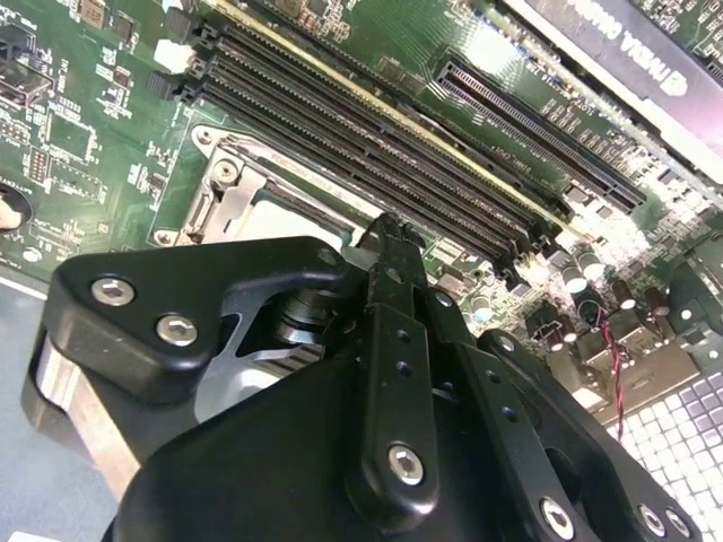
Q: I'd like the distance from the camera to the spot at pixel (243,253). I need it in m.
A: Maybe 0.095 m.
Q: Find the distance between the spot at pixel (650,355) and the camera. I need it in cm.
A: Looks like 19.9 cm.
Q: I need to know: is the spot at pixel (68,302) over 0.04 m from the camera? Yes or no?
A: yes
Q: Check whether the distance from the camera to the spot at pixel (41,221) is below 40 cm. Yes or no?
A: yes
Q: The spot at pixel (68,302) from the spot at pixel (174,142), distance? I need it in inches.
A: Around 4.7 in.
